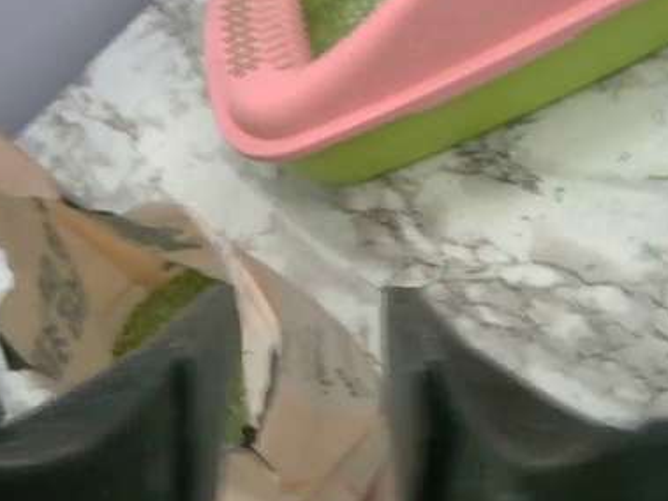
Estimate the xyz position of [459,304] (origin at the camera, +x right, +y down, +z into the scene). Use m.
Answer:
(0.073, 0.031, 0.407)

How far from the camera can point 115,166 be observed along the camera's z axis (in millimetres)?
646

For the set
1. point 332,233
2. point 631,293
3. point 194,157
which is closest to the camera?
point 631,293

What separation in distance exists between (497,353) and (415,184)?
0.137 m

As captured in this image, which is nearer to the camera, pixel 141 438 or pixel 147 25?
pixel 141 438

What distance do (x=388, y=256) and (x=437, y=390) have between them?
36.0 cm

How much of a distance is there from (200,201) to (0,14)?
366 mm

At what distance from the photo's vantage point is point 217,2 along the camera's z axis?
20.67 inches

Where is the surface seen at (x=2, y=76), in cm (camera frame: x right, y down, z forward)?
(-36.9, -19.3, 76.3)

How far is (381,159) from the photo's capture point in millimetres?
455

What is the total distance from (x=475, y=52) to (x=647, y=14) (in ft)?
0.333

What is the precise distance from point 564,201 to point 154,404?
361 mm

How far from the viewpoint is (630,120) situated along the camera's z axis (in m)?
0.412

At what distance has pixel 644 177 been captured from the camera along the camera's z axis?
15.35 inches

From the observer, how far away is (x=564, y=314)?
37.4 cm

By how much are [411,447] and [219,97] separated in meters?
0.404

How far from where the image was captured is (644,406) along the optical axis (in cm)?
33.4

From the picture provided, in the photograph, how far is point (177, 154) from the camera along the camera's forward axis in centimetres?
61.0

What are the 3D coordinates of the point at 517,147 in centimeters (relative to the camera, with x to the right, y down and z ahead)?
(11.8, -6.6, 44.2)

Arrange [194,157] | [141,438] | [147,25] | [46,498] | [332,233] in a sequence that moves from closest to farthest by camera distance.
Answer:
[46,498] → [141,438] → [332,233] → [194,157] → [147,25]

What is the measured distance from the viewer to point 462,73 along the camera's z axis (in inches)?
14.95

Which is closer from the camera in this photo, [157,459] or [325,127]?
[157,459]
